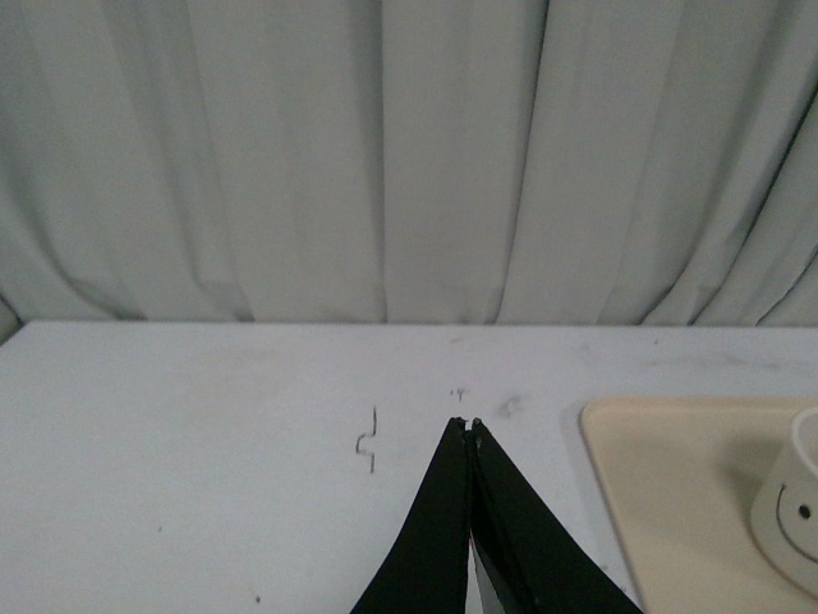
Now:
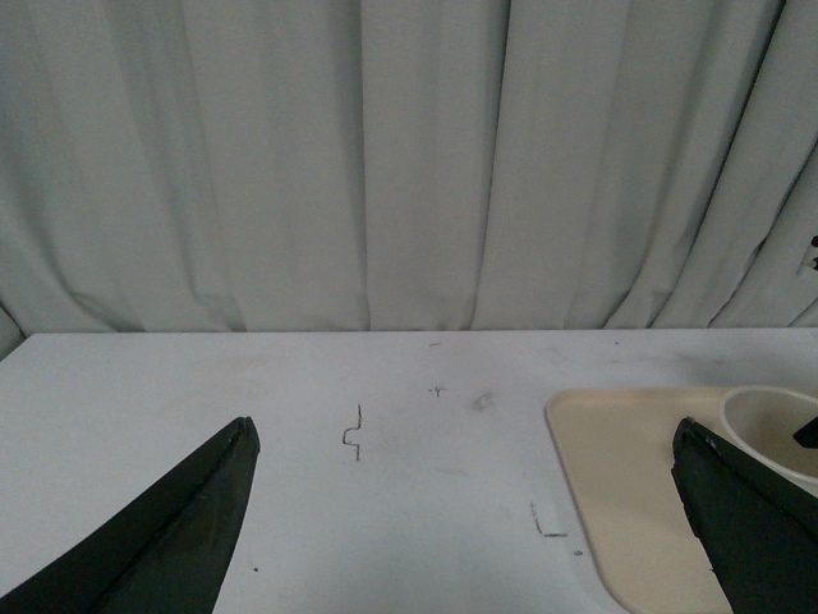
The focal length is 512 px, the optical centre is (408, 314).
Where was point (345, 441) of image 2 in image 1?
[359, 450]
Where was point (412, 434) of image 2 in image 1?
[432, 443]
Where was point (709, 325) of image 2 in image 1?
[760, 322]
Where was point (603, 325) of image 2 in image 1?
[641, 321]
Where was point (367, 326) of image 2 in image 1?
[383, 319]
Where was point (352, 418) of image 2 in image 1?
[366, 424]
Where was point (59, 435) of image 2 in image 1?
[51, 435]
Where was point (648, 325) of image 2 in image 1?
[691, 322]
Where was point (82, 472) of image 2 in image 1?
[73, 478]
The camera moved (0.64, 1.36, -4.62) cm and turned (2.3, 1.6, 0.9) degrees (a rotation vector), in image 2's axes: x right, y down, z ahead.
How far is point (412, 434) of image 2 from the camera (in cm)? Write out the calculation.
Same point in image 1: (432, 443)
Lens distortion: small
Corrected for the turn = (432, 443) rotated by (-2.3, -1.6, -0.9) degrees = (420, 465)
Disparity in y = 465 - 434 = 31 px
Pixels from centre = 465 - 314 = 151 px
Depth = (focal length · move down - pixels from centre · move ahead) / disparity = (512 · 1.36 - 151 · (-4.62)) / 31 = (696.32 - (-697.62)) / 31 = 1393.94 / 31 = 45.0 cm
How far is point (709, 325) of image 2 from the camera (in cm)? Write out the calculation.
Same point in image 1: (760, 322)
Lens distortion: small
Corrected for the turn = (760, 322) rotated by (-2.3, -1.6, -0.9) degrees = (740, 337)
Disparity in x = 740 - 709 = 31 px
Pixels from centre = 740 - 408 = 332 px
Depth = (focal length · move right - pixels from centre · move ahead) / disparity = (512 · 0.64 - 332 · (-4.62)) / 31 = (327.68 - (-1533.84)) / 31 = 1861.52 / 31 = 60.0 cm
